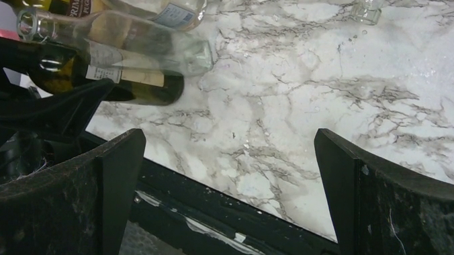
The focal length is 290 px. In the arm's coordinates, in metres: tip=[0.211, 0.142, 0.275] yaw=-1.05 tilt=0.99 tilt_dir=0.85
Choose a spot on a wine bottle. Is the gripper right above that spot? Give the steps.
Wine bottle: at (125, 42)
Spot straight below the gripper: (325, 119)
Offset right in the picture ≈ -0.200 m
Offset up in the picture ≈ 0.094 m
Picture right, in the arm's axes = (cos(yaw), sin(yaw)) = (cos(-1.05), sin(-1.05)) = (0.498, -0.867)
Picture up, in the arm's axes = (-sin(yaw), cos(yaw)) = (0.867, 0.498)
Move = offset right × picture right + offset up × picture up = -0.200 × (0.498, -0.867) + 0.094 × (0.867, 0.498) = (-0.018, 0.220) m
New position = tip + move = (0.211, 0.142) + (-0.018, 0.220) = (0.193, 0.362) m
Length of the move = √((-0.018)² + 0.220²) = 0.221 m
Lined up (within 0.02 m)? 0.221 ≥ 0.02, so no
